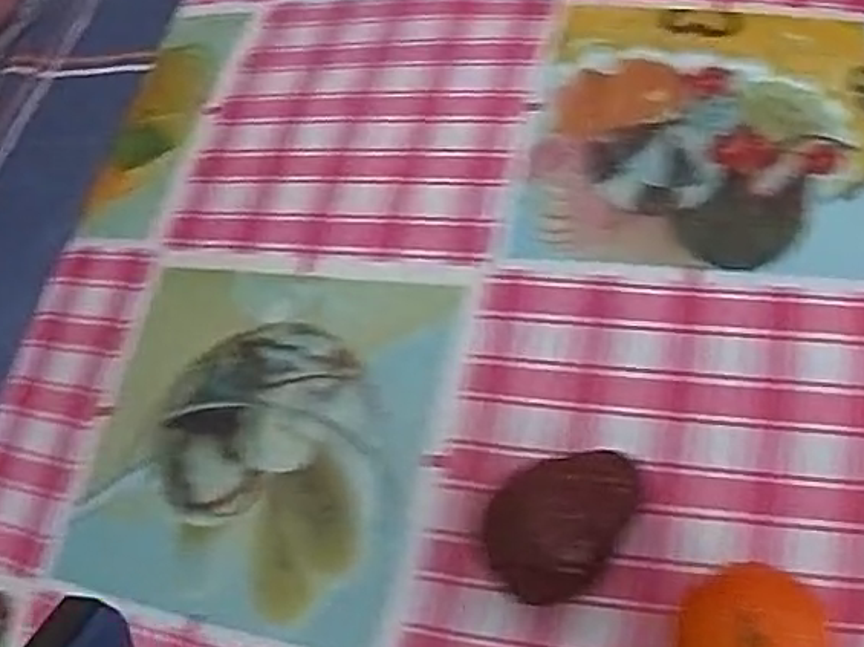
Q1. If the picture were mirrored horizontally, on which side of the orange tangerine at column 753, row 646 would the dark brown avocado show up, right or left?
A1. Right

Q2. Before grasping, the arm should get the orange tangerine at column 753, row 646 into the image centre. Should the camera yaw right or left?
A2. Right

